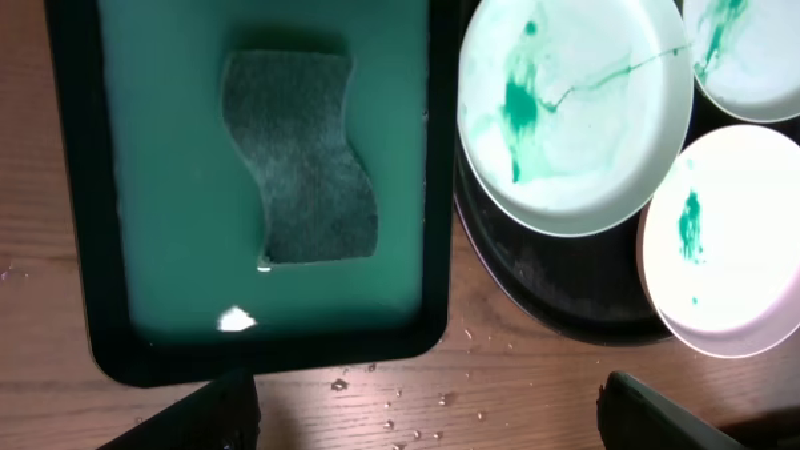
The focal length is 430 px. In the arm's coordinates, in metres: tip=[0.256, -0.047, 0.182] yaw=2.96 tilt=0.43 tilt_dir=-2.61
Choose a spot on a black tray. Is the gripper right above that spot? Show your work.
Black tray: at (143, 365)
Spot straight below the gripper: (334, 251)
Error right in the image ≈ -0.105 m
Error up in the image ≈ -0.061 m
Image right, in the arm's axes = (cos(yaw), sin(yaw)) = (cos(2.96), sin(2.96)) = (-0.984, 0.181)
Image up, in the arm's axes = (-sin(yaw), cos(yaw)) = (-0.181, -0.984)
Move = error right · image right + error up · image up = -0.105 · (-0.984, 0.181) + (-0.061) · (-0.181, -0.984) = (0.114, 0.041) m
New position = tip + move = (0.256, -0.047) + (0.114, 0.041) = (0.370, -0.006) m
Distance to move = √(0.114² + 0.041²) = 0.121 m
Lined up (within 0.02 m)? 0.121 ≥ 0.02, so no
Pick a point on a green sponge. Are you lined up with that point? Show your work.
Green sponge: at (285, 85)
Spot straight below the gripper: (334, 251)
Error right in the image ≈ -0.022 m
Error up in the image ≈ 0.087 m
Image right, in the arm's axes = (cos(yaw), sin(yaw)) = (cos(2.96), sin(2.96)) = (-0.984, 0.181)
Image up, in the arm's axes = (-sin(yaw), cos(yaw)) = (-0.181, -0.984)
Move = error right · image right + error up · image up = -0.022 · (-0.984, 0.181) + 0.087 · (-0.181, -0.984) = (0.006, -0.090) m
New position = tip + move = (0.256, -0.047) + (0.006, -0.090) = (0.262, -0.137) m
Distance to move = √(0.006² + (-0.090)²) = 0.090 m
Lined up (within 0.02 m)? 0.090 ≥ 0.02, so no
